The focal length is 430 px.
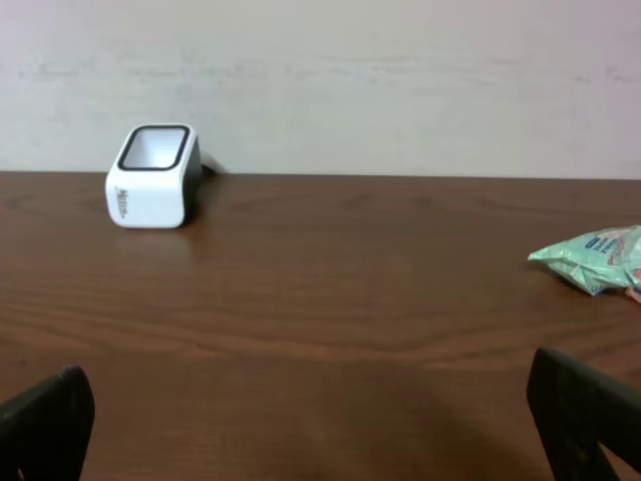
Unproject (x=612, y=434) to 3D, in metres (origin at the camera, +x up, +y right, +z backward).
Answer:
(-0.031, 0.047, -0.072)

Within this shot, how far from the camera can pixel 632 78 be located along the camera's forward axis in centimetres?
54.6

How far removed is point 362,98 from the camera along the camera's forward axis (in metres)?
0.562

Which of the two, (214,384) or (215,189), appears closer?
(214,384)

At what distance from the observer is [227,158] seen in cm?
60.5

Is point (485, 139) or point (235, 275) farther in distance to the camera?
point (485, 139)

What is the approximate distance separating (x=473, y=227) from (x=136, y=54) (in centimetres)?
45.5

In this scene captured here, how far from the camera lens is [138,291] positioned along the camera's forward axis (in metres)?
0.391

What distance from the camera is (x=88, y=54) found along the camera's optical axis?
0.521 m

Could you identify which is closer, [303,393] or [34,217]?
[303,393]

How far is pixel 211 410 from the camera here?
28.4 cm

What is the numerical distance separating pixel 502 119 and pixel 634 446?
0.574 metres

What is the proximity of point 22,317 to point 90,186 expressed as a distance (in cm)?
28.1

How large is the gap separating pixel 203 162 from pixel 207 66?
0.441 ft

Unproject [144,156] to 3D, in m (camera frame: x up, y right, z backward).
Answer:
(0.098, -0.206, -0.496)

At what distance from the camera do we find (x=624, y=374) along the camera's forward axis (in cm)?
31.7

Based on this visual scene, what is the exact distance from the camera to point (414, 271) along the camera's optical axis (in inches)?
16.66

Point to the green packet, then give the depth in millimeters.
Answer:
(617, 257), 386 millimeters
